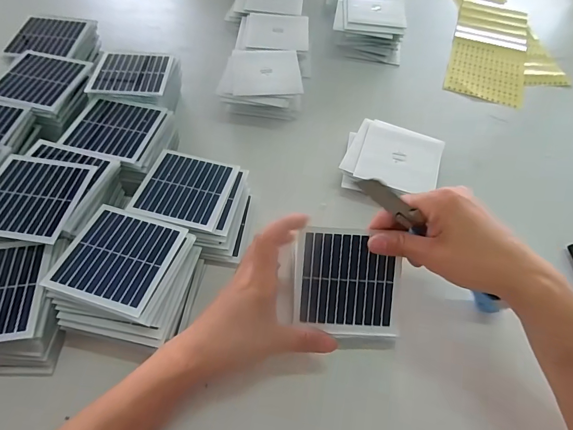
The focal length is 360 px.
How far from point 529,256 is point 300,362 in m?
0.204

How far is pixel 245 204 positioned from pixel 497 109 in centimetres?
40.2

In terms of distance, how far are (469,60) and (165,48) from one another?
1.604 feet

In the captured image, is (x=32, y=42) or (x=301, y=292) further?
(x=32, y=42)

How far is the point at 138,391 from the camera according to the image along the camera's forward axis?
24.4 cm

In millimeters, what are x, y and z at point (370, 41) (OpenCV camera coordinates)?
(129, -265, 552)

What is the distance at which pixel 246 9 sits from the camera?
56.5 cm

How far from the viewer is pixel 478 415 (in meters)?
0.305

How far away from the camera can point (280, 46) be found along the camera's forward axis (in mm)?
514

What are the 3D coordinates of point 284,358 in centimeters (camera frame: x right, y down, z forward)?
(-0.2, 13.1, 33.0)

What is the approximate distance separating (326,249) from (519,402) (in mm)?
205

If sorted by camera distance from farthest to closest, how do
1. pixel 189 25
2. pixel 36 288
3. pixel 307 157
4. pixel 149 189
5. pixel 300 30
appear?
pixel 189 25
pixel 300 30
pixel 307 157
pixel 149 189
pixel 36 288

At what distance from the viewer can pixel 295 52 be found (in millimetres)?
509

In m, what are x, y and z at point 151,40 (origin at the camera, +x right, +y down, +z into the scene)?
(-0.212, -0.274, 0.566)

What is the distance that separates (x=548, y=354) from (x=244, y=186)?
0.301m

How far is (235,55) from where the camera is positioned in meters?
0.494

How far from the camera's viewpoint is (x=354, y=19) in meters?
0.552

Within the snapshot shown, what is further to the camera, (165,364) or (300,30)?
(300,30)

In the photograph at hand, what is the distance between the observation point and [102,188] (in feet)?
1.171

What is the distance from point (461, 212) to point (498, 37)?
0.538m

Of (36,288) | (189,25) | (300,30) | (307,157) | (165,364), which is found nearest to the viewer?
(165,364)

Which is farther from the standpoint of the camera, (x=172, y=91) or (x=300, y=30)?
(x=300, y=30)

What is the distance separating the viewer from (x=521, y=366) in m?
0.311
